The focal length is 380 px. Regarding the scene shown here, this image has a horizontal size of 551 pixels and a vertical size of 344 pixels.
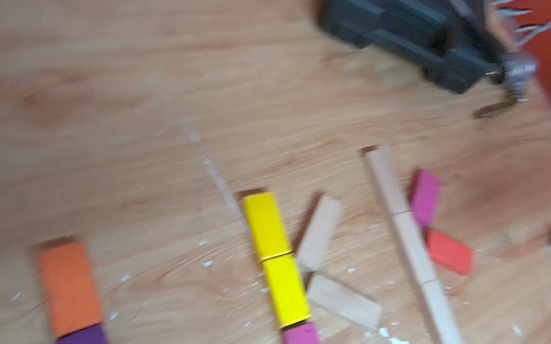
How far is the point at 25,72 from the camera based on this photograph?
1.246ft

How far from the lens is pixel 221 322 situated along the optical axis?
321mm

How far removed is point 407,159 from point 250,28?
23.5cm

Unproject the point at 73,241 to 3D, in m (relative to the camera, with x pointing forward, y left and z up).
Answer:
(0.325, 0.157, -0.054)

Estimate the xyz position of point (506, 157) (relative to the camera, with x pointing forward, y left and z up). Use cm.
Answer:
(50.9, -33.5, 2.0)

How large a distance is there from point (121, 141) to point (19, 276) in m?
0.130

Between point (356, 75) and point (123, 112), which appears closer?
point (123, 112)

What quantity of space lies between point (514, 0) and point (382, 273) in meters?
0.621

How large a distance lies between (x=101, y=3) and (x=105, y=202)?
7.98 inches

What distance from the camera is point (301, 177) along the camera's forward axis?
40.6 cm

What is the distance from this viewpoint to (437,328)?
352mm

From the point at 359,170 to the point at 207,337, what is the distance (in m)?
0.234

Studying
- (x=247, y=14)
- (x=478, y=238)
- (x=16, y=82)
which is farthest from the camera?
(x=247, y=14)

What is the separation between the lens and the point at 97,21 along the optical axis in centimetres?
42.3

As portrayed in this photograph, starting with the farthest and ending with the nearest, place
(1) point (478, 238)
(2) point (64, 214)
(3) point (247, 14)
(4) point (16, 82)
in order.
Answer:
(3) point (247, 14) > (1) point (478, 238) > (4) point (16, 82) > (2) point (64, 214)

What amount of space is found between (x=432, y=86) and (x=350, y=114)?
0.502ft

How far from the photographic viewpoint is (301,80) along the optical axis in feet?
1.520

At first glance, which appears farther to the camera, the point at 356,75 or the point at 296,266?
the point at 356,75

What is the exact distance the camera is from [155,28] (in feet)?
1.437

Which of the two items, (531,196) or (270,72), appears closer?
(270,72)

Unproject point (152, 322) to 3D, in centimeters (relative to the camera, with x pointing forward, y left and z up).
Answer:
(31.0, 9.6, -11.4)

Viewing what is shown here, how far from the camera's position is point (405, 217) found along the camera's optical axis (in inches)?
15.80

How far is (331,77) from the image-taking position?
1.573 ft
